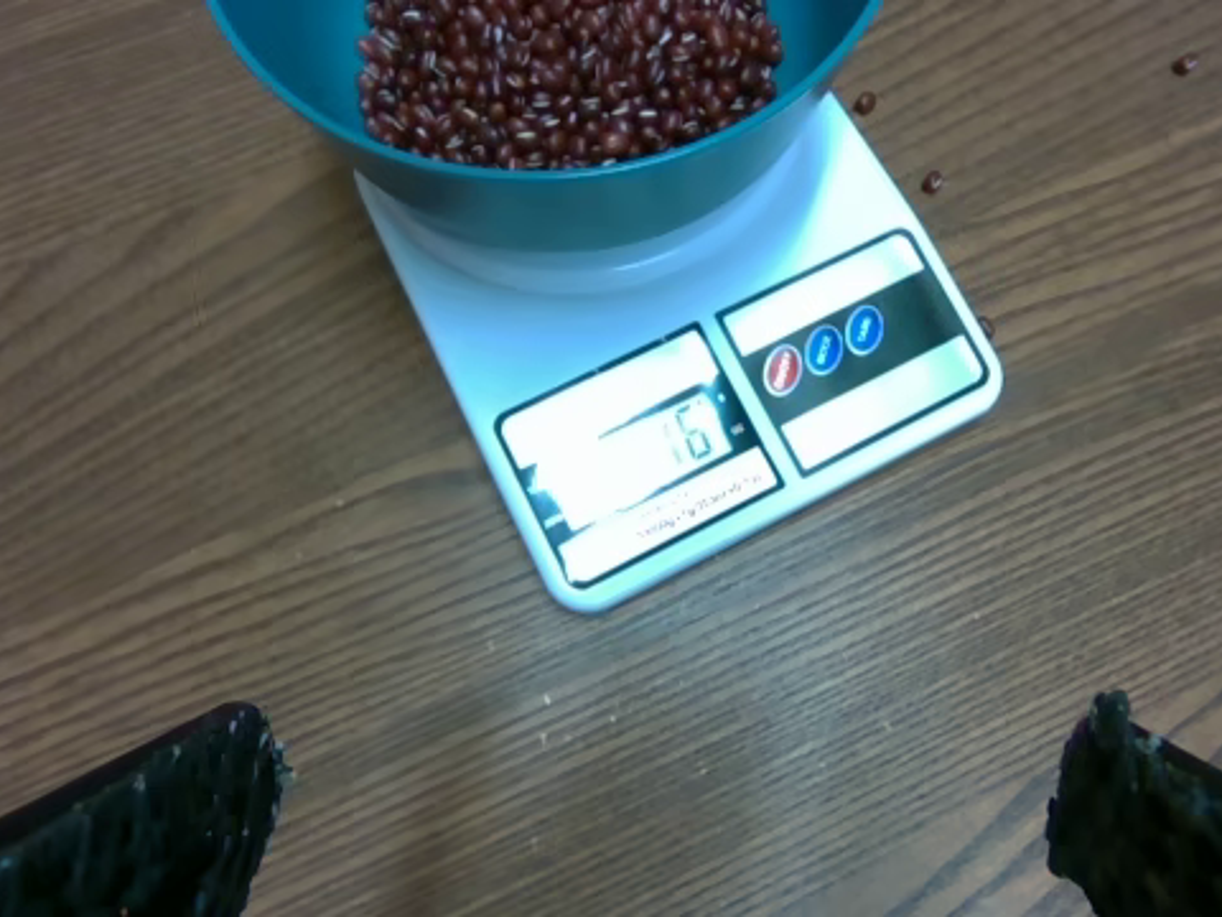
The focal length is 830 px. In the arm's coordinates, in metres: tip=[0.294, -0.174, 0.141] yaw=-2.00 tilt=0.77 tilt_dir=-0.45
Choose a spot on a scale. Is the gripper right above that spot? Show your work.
Scale: pixel (698, 370)
Spot straight below the gripper: (668, 740)
Gap right in the image: about 0.008 m
Gap up in the image: about 0.105 m
Image right, in the arm's axes = (cos(yaw), sin(yaw)) = (cos(-2.00), sin(-2.00)) = (-0.416, -0.909)
Image up, in the arm's axes = (-sin(yaw), cos(yaw)) = (0.909, -0.416)
Move = gap right * image right + gap up * image up = 0.008 * (-0.416, -0.909) + 0.105 * (0.909, -0.416) = (0.092, -0.051) m
Target = tip + move = (0.294, -0.174) + (0.092, -0.051) = (0.386, -0.225) m
Distance to move = sqrt(0.092^2 + (-0.051)^2) = 0.105 m
Lined up (within 0.02 m)? 0.105 >= 0.02, so no
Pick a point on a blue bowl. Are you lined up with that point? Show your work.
Blue bowl: pixel (586, 207)
Spot straight below the gripper: (668, 740)
Gap right in the image: about -0.020 m
Gap up in the image: about 0.114 m
Image right, in the arm's axes = (cos(yaw), sin(yaw)) = (cos(-2.00), sin(-2.00)) = (-0.416, -0.909)
Image up, in the arm's axes = (-sin(yaw), cos(yaw)) = (0.909, -0.416)
Move = gap right * image right + gap up * image up = -0.020 * (-0.416, -0.909) + 0.114 * (0.909, -0.416) = (0.112, -0.029) m
Target = tip + move = (0.294, -0.174) + (0.112, -0.029) = (0.406, -0.203) m
Distance to move = sqrt(0.112^2 + (-0.029)^2) = 0.116 m
Lined up (within 0.02 m)? 0.116 >= 0.02, so no
